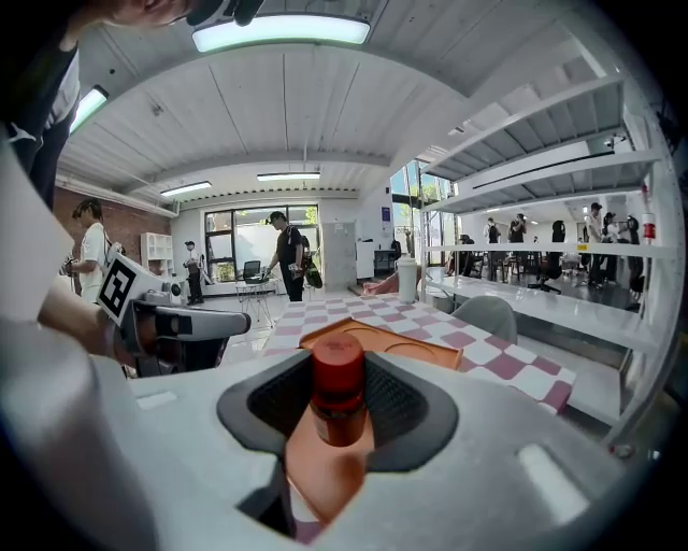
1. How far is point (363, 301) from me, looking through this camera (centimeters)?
Around 75.0 centimeters.
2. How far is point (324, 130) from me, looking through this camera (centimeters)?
Around 200.5 centimeters.
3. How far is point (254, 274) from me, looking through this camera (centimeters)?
Around 382.9 centimeters.
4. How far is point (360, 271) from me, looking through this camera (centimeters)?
Around 435.5 centimeters.
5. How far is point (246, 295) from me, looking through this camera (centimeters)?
Around 418.0 centimeters.
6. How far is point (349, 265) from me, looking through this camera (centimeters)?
Around 436.9 centimeters.
